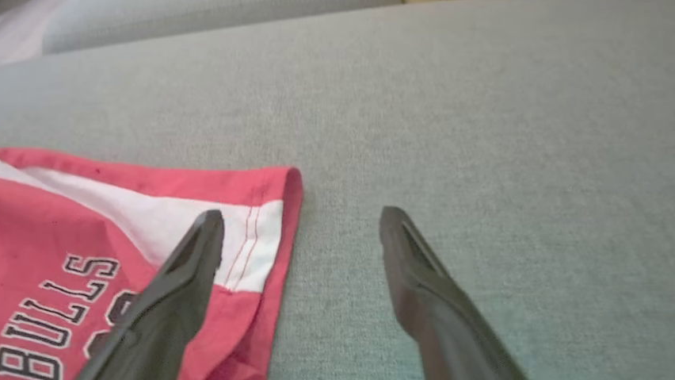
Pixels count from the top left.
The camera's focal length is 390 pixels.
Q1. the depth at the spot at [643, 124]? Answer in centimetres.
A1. About 22.5 cm

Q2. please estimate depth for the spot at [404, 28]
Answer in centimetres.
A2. About 32.7 cm

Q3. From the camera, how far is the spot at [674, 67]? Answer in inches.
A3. About 10.4 in

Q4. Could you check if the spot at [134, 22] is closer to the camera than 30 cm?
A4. No

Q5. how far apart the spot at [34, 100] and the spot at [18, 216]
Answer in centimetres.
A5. About 19.7 cm

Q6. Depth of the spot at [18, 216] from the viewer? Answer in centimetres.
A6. About 16.1 cm

